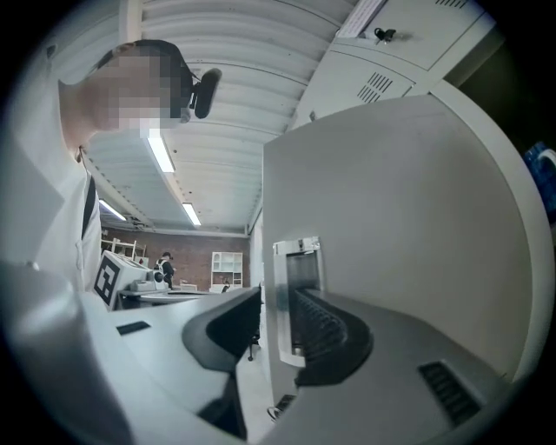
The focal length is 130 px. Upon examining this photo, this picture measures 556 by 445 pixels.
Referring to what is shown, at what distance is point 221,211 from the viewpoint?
3391mm

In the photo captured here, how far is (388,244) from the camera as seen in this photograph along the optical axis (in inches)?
3.21

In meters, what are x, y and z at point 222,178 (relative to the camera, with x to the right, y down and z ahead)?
(-1.075, -0.843, 2.262)

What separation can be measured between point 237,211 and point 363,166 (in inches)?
141.68

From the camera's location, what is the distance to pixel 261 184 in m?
2.553

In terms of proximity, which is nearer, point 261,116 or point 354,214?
point 354,214

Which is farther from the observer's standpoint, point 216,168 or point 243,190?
point 243,190

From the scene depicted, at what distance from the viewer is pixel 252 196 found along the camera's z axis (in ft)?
9.574

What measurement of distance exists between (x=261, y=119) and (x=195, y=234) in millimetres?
3986

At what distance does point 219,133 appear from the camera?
144.9 centimetres

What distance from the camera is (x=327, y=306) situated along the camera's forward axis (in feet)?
0.235

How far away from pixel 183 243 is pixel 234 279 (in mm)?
2052

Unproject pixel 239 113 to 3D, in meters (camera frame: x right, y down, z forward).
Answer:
(-0.488, -1.311, 1.250)

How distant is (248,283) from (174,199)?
322.0 cm

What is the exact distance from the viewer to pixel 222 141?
156.7 centimetres

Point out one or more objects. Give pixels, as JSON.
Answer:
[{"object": "metal latch plate", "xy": [294, 270]}]

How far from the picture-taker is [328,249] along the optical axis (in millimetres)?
103
